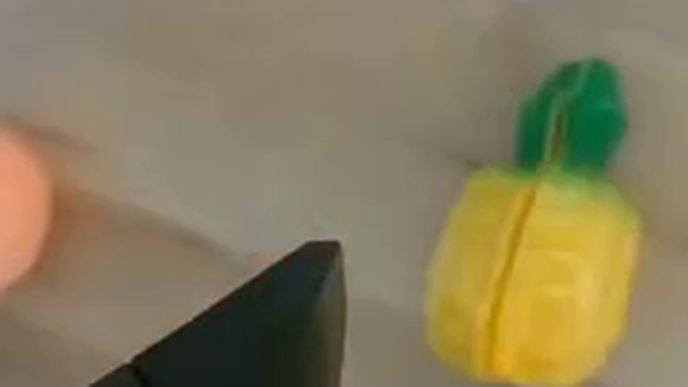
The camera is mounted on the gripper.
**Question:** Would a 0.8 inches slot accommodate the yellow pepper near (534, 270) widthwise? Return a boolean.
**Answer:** False

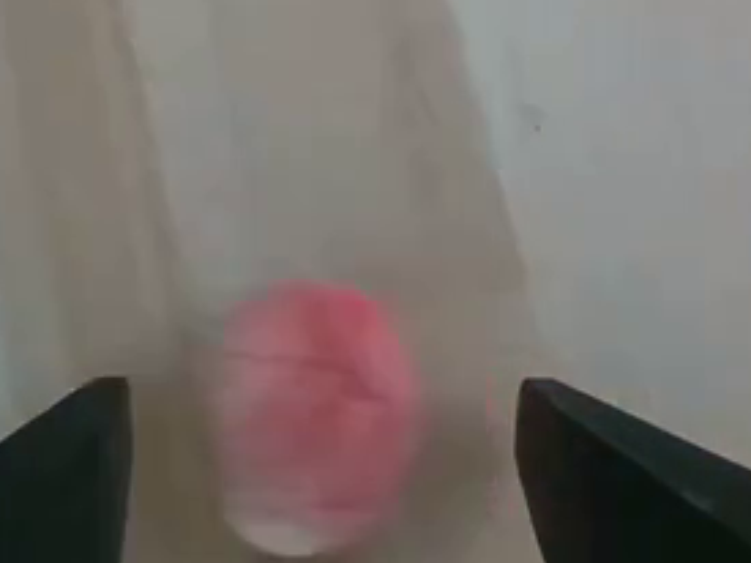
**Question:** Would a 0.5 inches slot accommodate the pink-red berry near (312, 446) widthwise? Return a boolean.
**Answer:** False

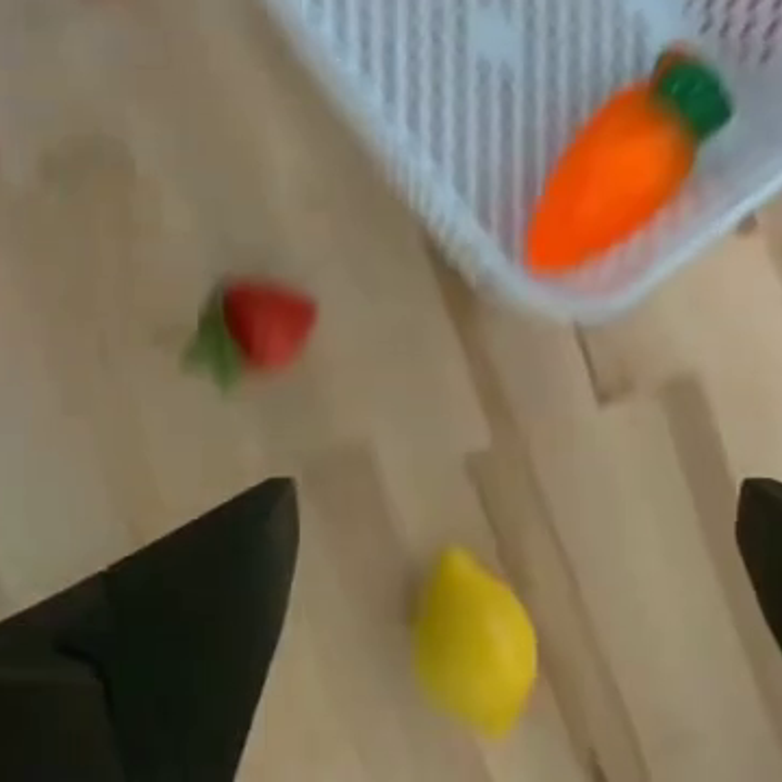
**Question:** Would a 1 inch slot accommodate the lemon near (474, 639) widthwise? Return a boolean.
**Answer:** False

